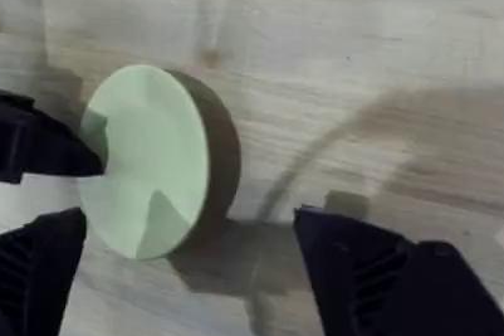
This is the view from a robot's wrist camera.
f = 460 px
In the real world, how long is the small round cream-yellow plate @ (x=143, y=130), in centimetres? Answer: Probably 11.6 centimetres.
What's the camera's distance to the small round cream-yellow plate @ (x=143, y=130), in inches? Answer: Estimated at 10.9 inches.
